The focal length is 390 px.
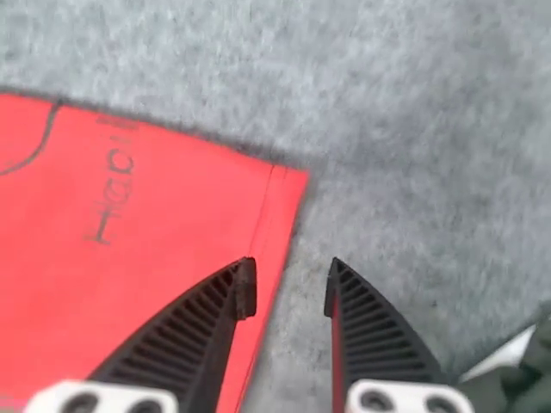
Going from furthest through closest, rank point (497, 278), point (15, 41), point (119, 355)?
point (497, 278) → point (15, 41) → point (119, 355)

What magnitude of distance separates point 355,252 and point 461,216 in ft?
0.186

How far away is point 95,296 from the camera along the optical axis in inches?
7.32

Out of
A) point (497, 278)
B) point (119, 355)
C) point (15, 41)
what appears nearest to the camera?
point (119, 355)

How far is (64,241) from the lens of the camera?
0.182 m

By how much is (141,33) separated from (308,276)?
0.138 m

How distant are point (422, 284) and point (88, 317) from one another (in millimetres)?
167

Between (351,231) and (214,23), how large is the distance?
4.61 inches

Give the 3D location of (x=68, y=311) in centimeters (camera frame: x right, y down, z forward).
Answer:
(-10.3, 5.0, 18.6)

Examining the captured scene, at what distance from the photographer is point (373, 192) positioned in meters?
0.193

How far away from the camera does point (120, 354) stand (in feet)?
0.271

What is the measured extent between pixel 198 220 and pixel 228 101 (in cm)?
5.7

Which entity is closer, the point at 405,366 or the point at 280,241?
the point at 405,366

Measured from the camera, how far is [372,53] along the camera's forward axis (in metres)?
0.181

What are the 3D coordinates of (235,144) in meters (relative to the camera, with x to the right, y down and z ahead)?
(-0.023, -0.030, 0.185)

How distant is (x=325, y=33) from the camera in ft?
0.586

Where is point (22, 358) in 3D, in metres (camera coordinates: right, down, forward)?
(-0.125, 0.072, 0.185)

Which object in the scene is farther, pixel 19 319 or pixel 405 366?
pixel 19 319

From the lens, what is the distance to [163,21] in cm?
17.4

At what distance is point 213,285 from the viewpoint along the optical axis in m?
0.116

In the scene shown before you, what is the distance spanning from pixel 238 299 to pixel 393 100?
122mm

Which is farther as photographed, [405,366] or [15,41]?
[15,41]

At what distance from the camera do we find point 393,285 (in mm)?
201
